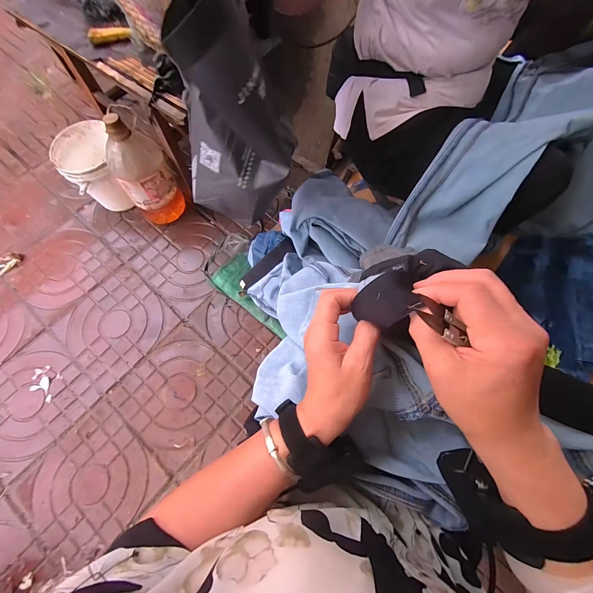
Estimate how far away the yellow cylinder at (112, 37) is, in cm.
67.6
